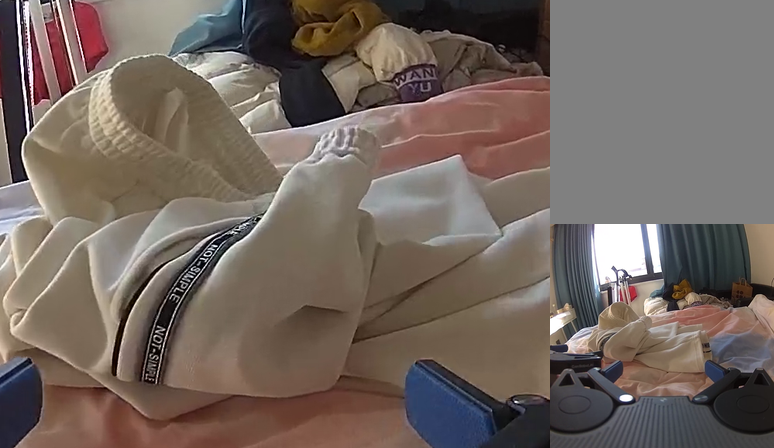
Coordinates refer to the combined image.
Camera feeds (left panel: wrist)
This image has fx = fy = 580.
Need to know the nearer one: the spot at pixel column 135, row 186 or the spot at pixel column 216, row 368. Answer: the spot at pixel column 216, row 368
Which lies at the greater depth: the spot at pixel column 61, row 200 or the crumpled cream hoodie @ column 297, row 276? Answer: the spot at pixel column 61, row 200
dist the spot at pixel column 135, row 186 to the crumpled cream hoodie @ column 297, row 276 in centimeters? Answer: about 20.1 centimetres
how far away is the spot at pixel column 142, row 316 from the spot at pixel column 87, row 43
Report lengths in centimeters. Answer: about 147.7 centimetres
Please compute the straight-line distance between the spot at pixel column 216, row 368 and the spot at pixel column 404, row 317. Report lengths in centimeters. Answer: about 13.9 centimetres
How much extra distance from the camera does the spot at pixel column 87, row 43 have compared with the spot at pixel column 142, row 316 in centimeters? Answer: about 126.9 centimetres
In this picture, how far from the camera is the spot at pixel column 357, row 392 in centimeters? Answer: about 37.2 centimetres
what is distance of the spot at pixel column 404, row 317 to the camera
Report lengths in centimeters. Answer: about 39.3 centimetres
